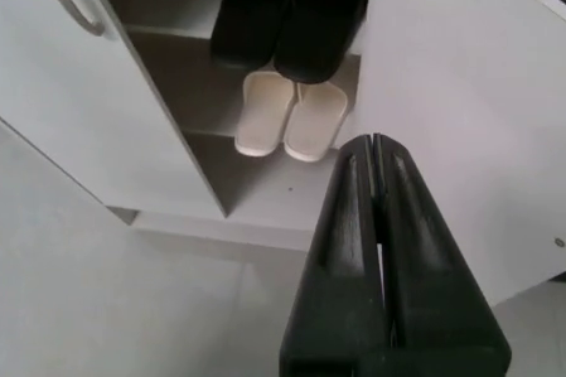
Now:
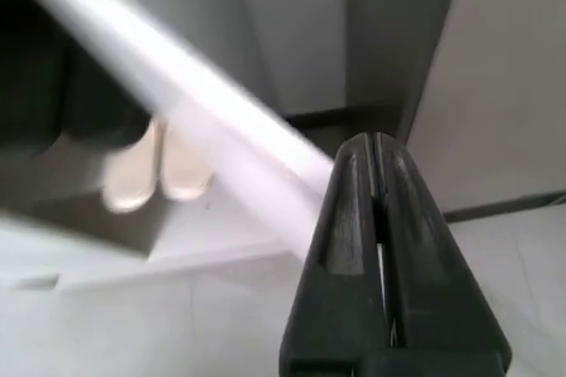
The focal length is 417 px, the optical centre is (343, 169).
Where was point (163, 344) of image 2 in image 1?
[206, 306]
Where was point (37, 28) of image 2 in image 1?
out of view
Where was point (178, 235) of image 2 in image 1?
[257, 206]
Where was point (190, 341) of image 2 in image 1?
[231, 310]
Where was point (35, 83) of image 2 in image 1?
[255, 23]
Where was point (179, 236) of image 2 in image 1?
[258, 208]
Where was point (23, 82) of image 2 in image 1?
[246, 20]
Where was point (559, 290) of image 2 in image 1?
out of view
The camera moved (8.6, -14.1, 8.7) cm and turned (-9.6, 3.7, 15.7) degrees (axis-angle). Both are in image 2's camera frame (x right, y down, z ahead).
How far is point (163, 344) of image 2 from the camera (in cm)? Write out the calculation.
In image 1: (206, 306)
Lens distortion: small
Corrected for the turn = (206, 306) rotated by (9.6, -3.7, -15.7) degrees = (215, 269)
Disparity in y = 269 - 344 = -75 px
Pixels from centre = 269 - 169 = 100 px
Depth = (focal length · move down - pixels from centre · move ahead) / disparity = (417 · (-14.1) - 100 · 8.7) / (-75) = (-5879.7 - 870) / (-75) = -6749.7 / (-75) = 90.0 cm
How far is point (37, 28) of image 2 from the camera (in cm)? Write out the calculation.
In image 1: out of view, so can't triangulate
Estimated depth ≈ 38.7 cm
